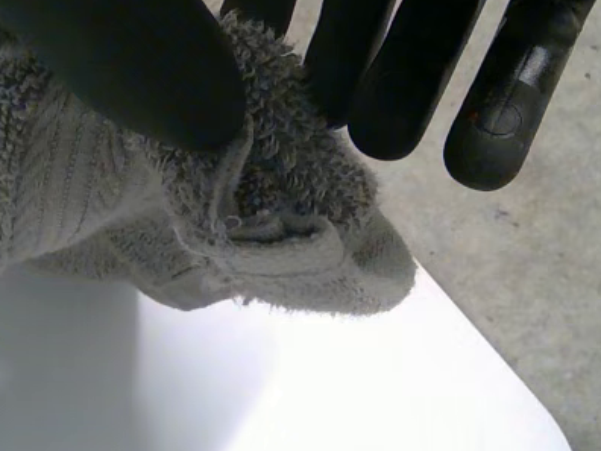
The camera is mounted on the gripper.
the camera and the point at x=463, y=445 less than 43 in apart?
yep
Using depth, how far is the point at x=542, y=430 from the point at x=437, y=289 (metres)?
The distance is about 0.175 m.
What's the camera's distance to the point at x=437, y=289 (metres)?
Maybe 0.677 m.
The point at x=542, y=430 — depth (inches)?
Close to 24.9 in.
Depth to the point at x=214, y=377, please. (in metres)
Roughly 0.353 m from the viewpoint.
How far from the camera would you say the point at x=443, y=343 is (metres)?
Roughly 0.594 m from the viewpoint.
